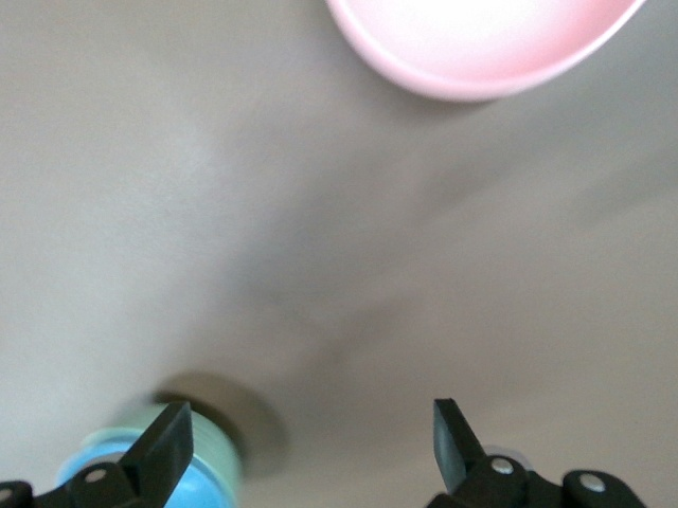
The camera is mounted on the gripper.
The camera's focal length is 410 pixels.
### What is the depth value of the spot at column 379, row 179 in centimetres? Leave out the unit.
25.5

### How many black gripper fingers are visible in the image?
Two gripper fingers

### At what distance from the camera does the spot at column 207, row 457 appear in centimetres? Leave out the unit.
32.0

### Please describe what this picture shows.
The picture shows a plain grey surface with part of a pink bowl at the top, a pale green and blue rounded object at the lower left, and two black gripper fingers along the bottom edge.

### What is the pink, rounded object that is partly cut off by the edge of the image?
A bowl

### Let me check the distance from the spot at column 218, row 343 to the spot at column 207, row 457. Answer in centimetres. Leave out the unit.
8.9

